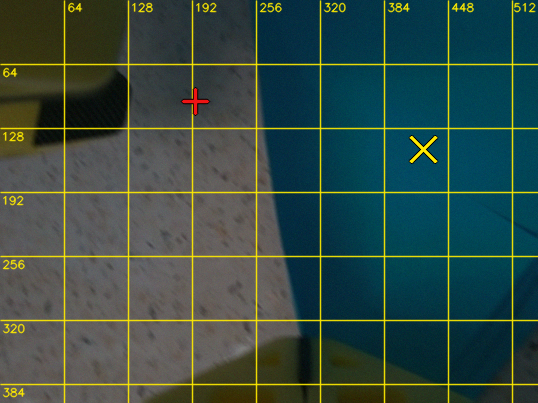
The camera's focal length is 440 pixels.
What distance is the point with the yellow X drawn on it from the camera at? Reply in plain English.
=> From the viewpoint of this photo, the point with the yellow X drawn on it is 10 cm away.
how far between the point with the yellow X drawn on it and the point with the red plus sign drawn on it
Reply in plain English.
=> A string stretched from the point with the yellow X drawn on it to the point with the red plus sign drawn on it would measure 9 cm.
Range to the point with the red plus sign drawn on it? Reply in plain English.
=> The depth at the point with the red plus sign drawn on it is 16 cm.
